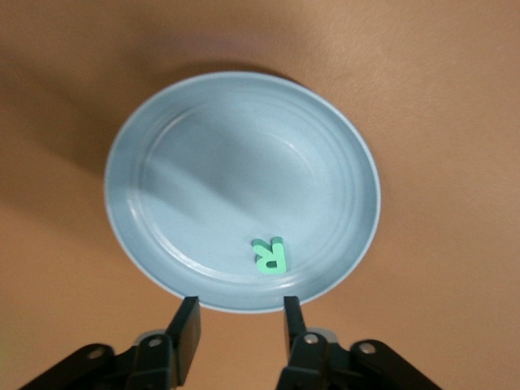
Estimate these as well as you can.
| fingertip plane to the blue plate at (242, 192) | 3.1in |
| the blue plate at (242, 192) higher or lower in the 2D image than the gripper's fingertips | higher |
